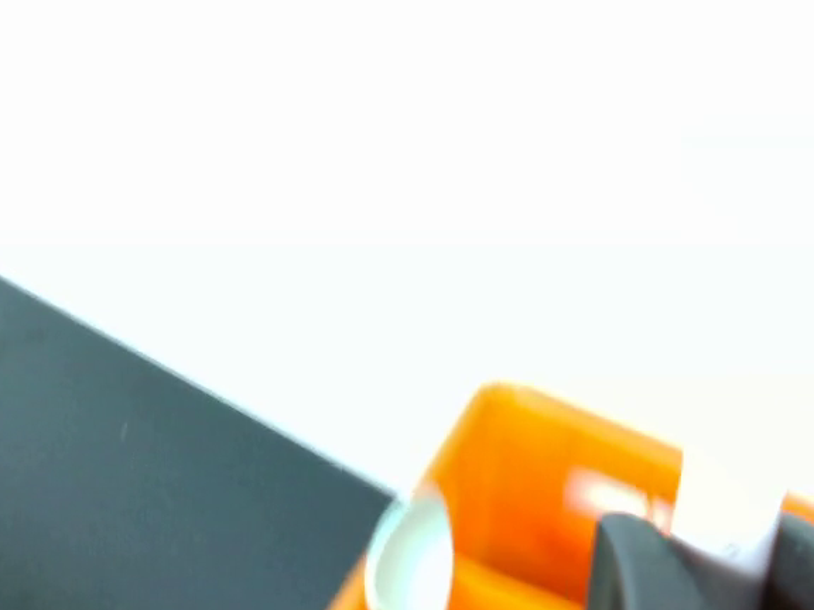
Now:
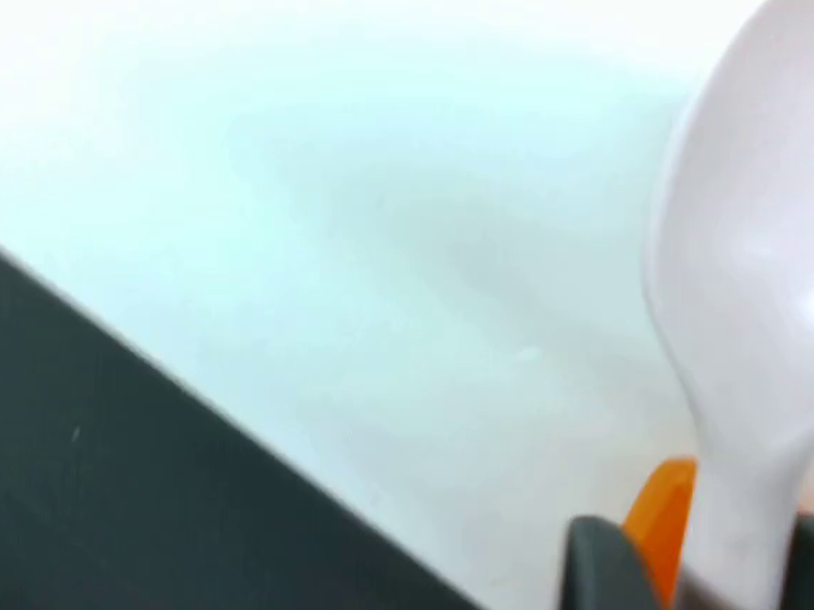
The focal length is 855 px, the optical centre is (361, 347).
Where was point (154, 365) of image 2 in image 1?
[173, 379]
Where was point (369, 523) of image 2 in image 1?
[344, 470]
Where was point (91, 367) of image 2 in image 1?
[127, 388]
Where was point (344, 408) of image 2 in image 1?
[314, 390]
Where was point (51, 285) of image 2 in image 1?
[88, 330]
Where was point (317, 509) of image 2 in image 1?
[305, 465]
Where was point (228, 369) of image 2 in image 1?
[227, 374]
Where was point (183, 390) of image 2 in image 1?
[197, 394]
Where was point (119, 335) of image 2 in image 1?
[144, 360]
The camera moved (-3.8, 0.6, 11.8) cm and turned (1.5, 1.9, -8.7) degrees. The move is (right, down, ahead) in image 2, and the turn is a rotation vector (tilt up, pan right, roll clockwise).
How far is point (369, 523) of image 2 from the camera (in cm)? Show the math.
In image 1: (344, 470)
Lens distortion: small
With the camera's turn undone = (344, 470) rotated by (-1.5, -1.9, 8.7) degrees = (295, 487)
Parallax in x = 295 - 369 = -74 px
Pixels from centre = 295 - 361 = -66 px
Depth = (focal length × move right - pixels from centre × move ahead) / parallax = (855 × (-3.8) - (-66) × 11.8) / (-74) = (-3249 - (-778.8)) / (-74) = -2470.2 / (-74) = 33.4 cm
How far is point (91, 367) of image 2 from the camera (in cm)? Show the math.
In image 1: (127, 388)
Lens distortion: small
With the camera's turn undone = (127, 388) rotated by (-1.5, -1.9, 8.7) degrees = (91, 372)
Parallax in y = 372 - 367 = 5 px, too small to triangulate
Depth by eye ≈ 36.7 cm
